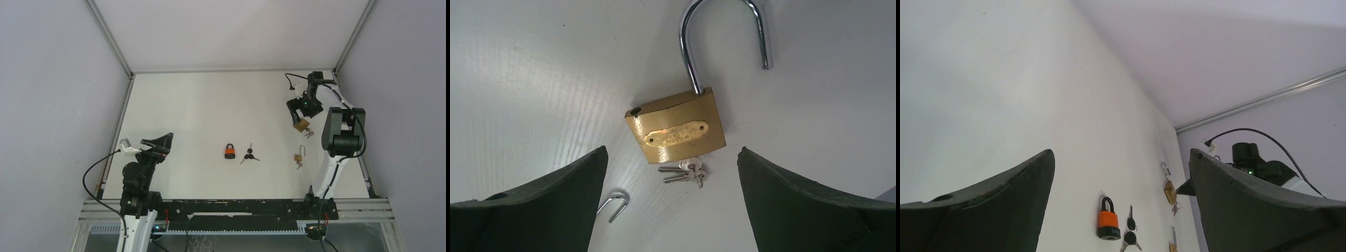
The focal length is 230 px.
**Question:** Give the lateral move that would center the gripper on the large brass padlock seen at (676, 131).
**Answer:** 0.1 inches right, more or less.

**Question:** How much more forward travel do the fingers need to be level with the large brass padlock seen at (676, 131)?
**Answer:** Approx. 0.9 inches.

